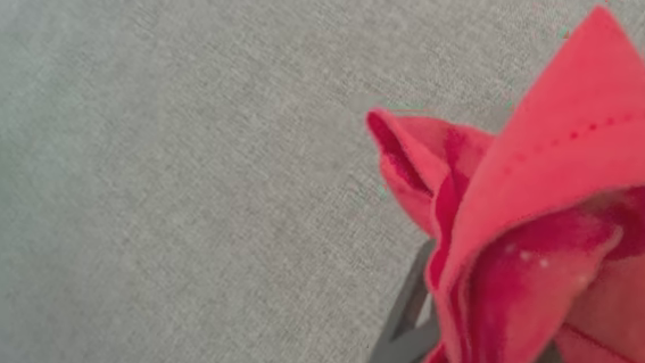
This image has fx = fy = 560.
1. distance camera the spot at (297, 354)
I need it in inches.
around 7.6in
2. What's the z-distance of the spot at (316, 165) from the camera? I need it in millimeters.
around 205mm
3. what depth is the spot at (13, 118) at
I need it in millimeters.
around 298mm
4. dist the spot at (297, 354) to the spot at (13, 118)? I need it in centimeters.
around 19.1cm
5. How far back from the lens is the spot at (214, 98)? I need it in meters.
around 0.236m
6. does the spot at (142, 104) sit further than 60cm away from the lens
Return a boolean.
false
